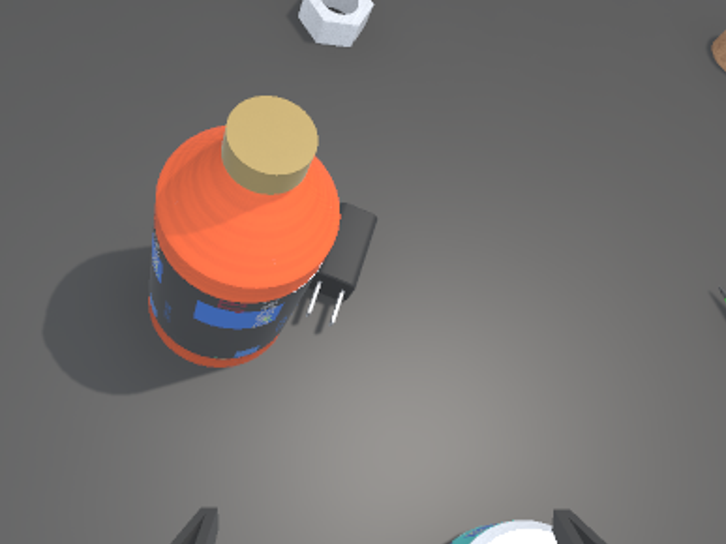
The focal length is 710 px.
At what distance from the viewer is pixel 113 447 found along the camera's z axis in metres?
0.320

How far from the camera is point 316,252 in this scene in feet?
0.863

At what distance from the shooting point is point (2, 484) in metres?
0.302

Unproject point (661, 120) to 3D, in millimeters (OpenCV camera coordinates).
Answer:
(210, -107, 507)

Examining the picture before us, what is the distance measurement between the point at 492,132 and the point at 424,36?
8.1 cm

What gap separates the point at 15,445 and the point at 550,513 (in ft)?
0.845

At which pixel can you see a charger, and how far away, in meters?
[344, 257], 0.365 meters

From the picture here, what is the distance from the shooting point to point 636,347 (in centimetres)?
42.5

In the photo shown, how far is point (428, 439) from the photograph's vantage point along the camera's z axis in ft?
1.199

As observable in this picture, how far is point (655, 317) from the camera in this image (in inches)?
17.21

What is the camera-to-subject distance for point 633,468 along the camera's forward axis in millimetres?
393

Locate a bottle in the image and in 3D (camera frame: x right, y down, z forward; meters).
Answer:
(239, 233), at (-0.042, -0.013, 0.243)

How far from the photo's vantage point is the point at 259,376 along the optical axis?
35.3 cm

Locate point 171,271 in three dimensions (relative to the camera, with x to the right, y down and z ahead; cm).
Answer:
(-7.2, 0.0, 26.9)

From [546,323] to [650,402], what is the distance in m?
0.073
